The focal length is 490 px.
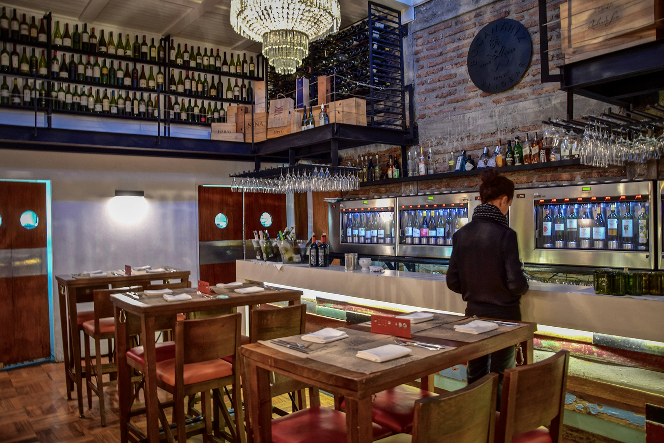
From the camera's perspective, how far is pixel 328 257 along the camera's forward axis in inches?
189

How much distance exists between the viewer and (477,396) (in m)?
1.51

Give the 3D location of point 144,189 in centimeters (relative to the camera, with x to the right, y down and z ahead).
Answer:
(-262, -44, 680)

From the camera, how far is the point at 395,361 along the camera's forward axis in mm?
1724

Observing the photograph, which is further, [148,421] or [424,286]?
[424,286]

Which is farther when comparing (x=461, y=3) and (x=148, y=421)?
(x=461, y=3)

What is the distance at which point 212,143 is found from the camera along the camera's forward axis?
21.3ft

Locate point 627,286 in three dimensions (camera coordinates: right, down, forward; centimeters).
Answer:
(163, 36, 269)

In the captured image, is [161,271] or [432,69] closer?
[161,271]

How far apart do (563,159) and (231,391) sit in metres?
3.54

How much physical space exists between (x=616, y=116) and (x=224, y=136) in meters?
4.73

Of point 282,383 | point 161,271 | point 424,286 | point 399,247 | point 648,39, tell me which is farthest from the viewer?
point 399,247

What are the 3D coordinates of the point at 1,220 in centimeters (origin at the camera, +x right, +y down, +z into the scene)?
(-392, -1, 576)

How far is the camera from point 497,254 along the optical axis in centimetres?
266

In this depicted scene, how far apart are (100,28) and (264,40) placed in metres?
4.33

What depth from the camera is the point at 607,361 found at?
2.75 meters

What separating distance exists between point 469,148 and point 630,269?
222 cm

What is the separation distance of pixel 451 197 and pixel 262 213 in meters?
3.58

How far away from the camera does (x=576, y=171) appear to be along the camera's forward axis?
4.61 metres

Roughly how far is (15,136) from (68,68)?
156cm

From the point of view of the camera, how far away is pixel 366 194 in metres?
6.89

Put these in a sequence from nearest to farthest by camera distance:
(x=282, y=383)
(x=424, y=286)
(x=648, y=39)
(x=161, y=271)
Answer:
1. (x=282, y=383)
2. (x=648, y=39)
3. (x=424, y=286)
4. (x=161, y=271)

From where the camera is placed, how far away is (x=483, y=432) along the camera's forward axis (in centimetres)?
159
